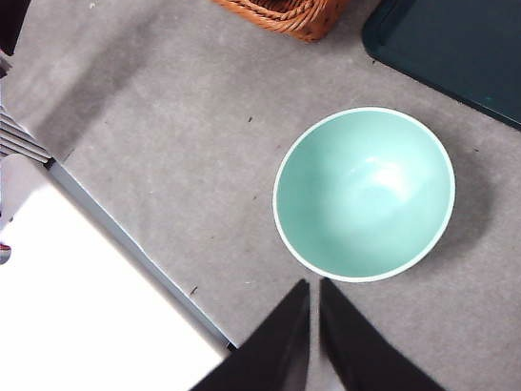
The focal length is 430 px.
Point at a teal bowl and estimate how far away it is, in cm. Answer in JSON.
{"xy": [365, 188], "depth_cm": 33.7}
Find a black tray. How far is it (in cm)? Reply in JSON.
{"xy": [507, 37], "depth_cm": 33.6}
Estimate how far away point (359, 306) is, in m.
0.312
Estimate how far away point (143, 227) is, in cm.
39.5
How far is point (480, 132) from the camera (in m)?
0.324
